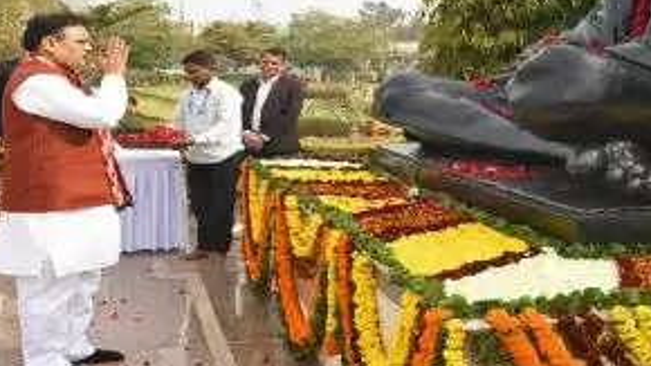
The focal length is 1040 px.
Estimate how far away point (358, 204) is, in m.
3.969
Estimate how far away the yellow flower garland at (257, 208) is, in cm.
550.8
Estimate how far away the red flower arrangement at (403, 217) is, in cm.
356.8
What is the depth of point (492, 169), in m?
3.850
